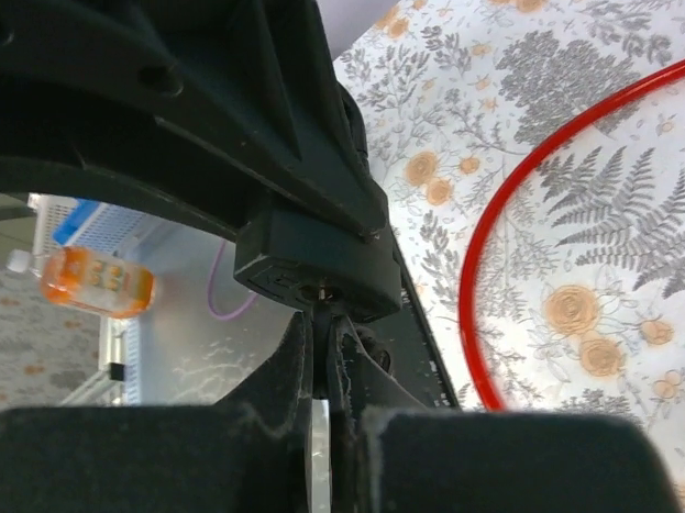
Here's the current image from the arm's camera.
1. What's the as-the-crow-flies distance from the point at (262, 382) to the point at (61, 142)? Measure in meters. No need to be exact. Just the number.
0.09
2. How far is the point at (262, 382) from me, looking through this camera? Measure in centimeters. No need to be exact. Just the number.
9
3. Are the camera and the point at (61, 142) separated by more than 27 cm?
no
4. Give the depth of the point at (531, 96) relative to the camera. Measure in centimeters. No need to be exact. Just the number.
46
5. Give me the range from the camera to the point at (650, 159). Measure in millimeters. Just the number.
373
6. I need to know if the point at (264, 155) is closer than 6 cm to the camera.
no
